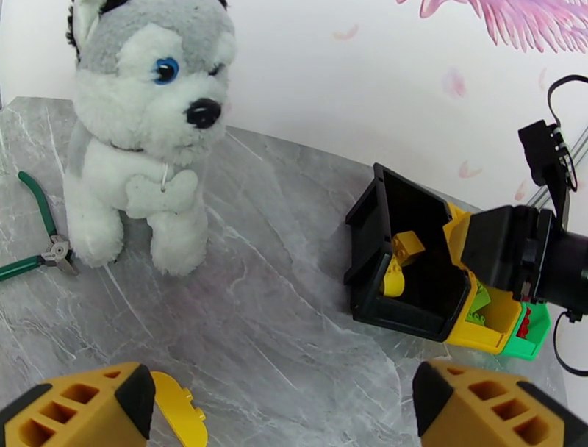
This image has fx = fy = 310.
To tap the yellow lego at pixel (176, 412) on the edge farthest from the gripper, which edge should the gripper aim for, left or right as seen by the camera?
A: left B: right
A
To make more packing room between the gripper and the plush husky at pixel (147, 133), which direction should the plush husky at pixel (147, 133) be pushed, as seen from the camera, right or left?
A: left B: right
A
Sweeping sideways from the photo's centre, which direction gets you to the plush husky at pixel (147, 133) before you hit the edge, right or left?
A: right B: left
B
